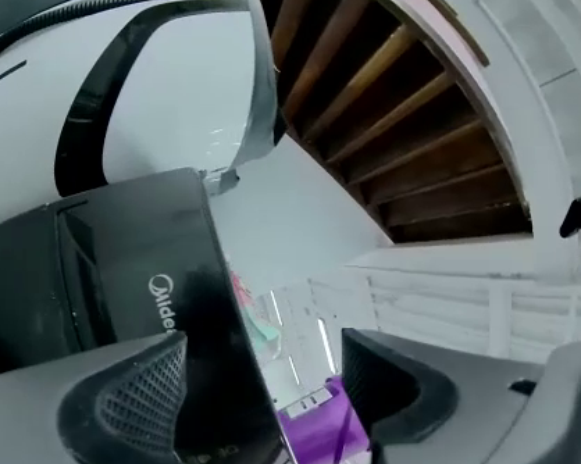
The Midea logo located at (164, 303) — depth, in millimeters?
128mm.
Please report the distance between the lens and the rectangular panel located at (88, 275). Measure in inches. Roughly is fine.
4in.
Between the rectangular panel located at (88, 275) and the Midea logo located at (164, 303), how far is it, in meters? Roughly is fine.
0.06m.
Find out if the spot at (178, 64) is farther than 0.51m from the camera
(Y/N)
N.
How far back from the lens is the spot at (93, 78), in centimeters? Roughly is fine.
20cm.
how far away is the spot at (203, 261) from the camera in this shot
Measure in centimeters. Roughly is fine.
15cm.
